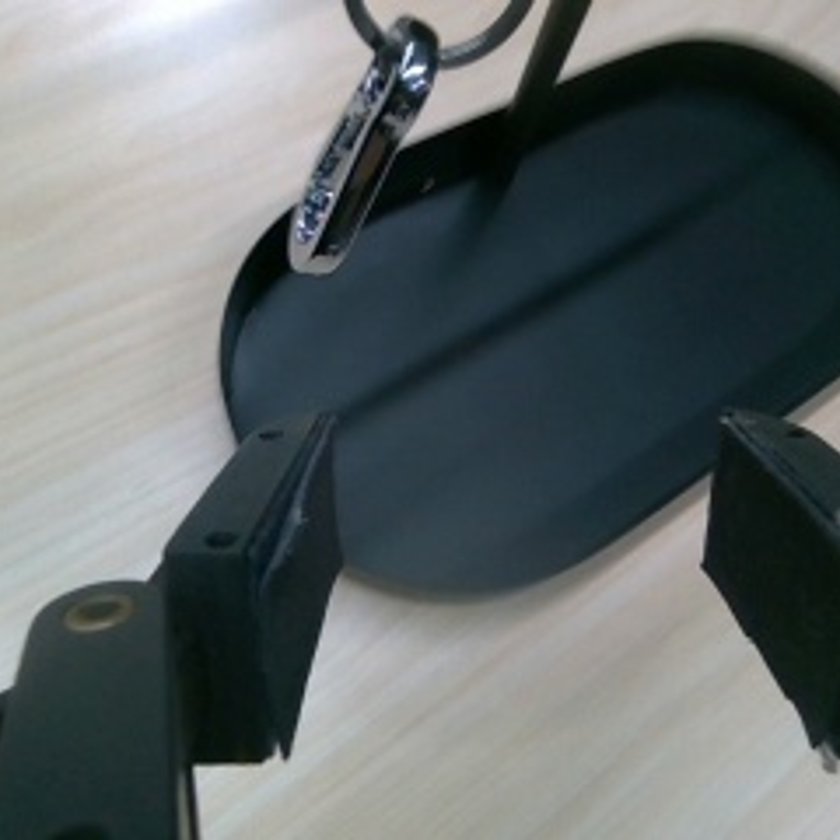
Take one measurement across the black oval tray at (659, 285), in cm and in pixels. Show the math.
Real size ≈ 15.9 cm
Opposite edges: (476, 121), (675, 491)
Size in pixels = √((675 - 476)² + (491 - 121)²) = 420 px
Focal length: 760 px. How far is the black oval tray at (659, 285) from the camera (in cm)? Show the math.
Depth = focal length × real size / size in pixels = 760 × 15.9 / 420 = 28.8 cm
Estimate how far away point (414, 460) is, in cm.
26.2
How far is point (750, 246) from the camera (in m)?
0.32
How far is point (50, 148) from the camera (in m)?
0.28
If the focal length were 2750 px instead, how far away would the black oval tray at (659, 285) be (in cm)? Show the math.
Depth = focal length × real size / size in pixels = 2750 × 15.9 / 420 = 104.1 cm
